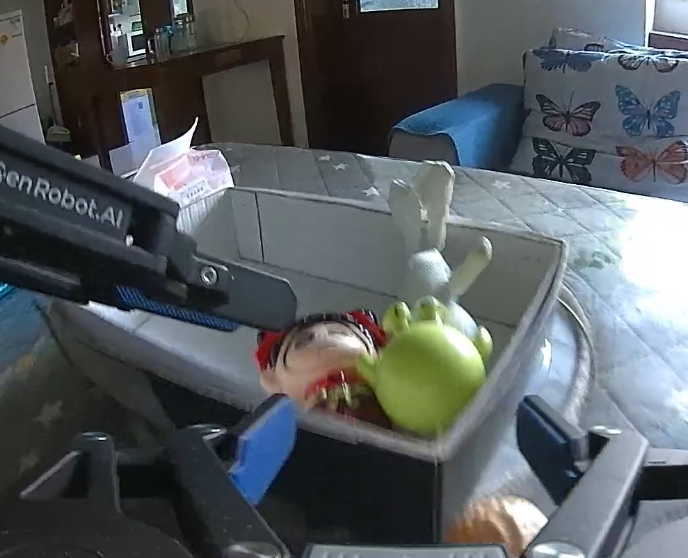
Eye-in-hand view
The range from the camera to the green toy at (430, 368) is 21.2 centimetres.
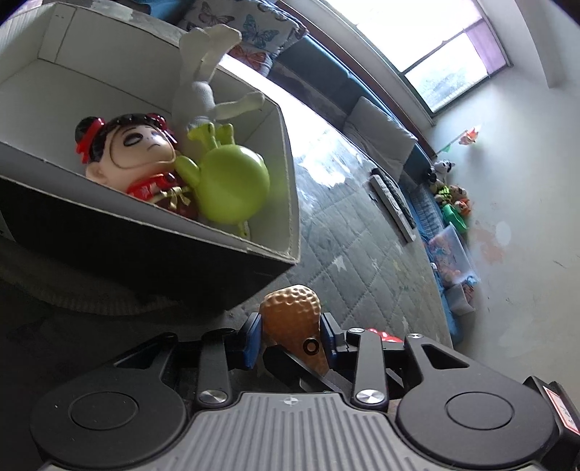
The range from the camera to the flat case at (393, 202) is 51.7 centimetres.
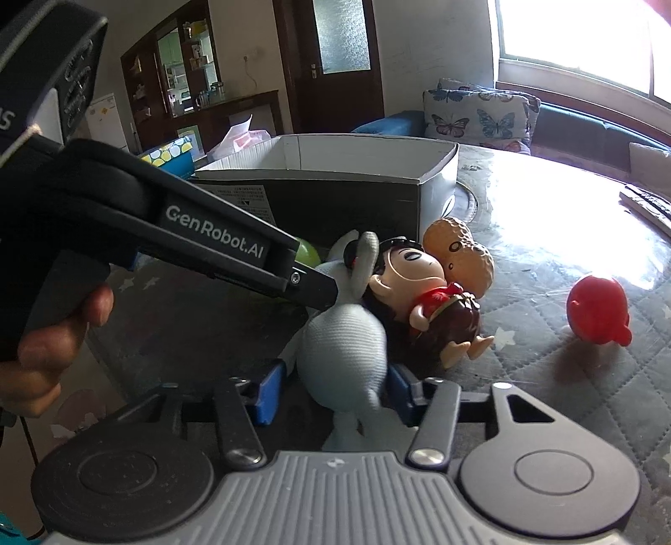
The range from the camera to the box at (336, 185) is 24.5 centimetres.
